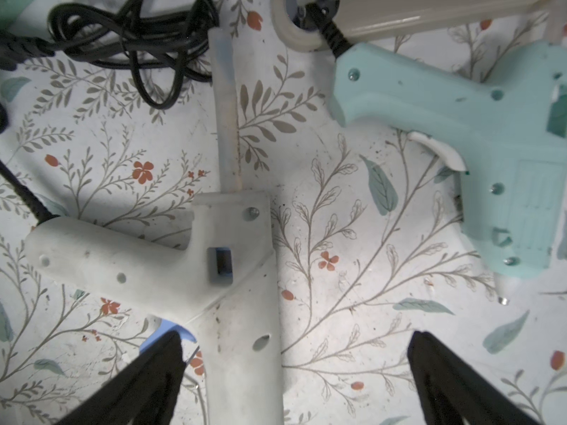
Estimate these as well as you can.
If the end effector travels 7.4 centimetres straight along where it's pointed, does it stop short of the mint glue gun @ <498, 127>? Reply YES or NO.
NO
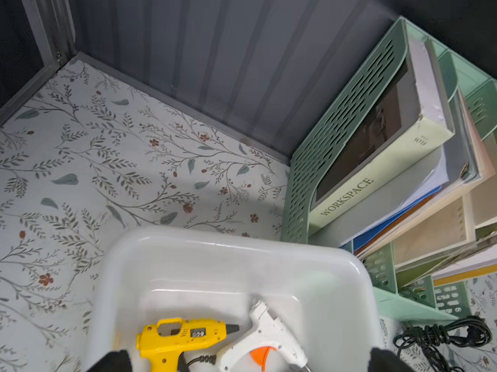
If the end effector travels 30 centimetres straight along where it's pointed, does it stop short of the yellow gun @ <199, 333>? Reply YES or NO.
NO
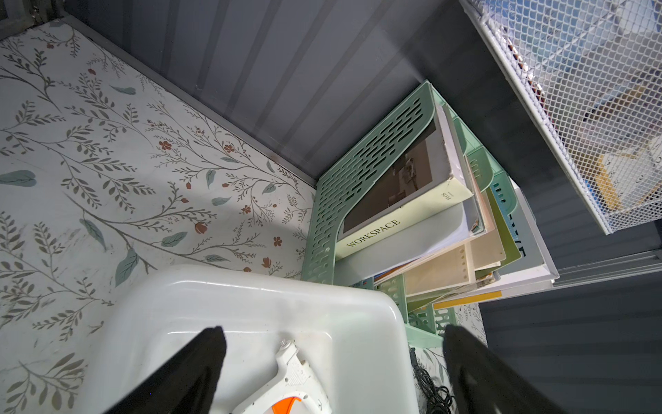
If the end effector travels 6 centimetres straight along where it's pointed, does it stop short of the white hot melt glue gun @ <295, 384>? Reply YES or NO.
YES
